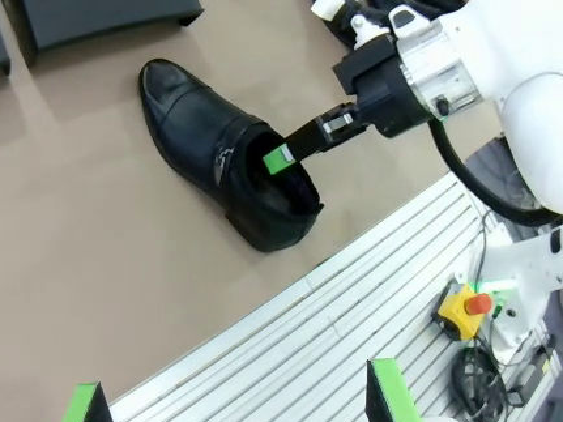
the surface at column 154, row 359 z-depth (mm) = 459
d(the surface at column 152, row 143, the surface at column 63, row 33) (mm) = 164
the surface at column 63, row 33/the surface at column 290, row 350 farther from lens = surface at column 290, row 350
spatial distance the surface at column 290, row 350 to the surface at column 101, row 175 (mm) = 381
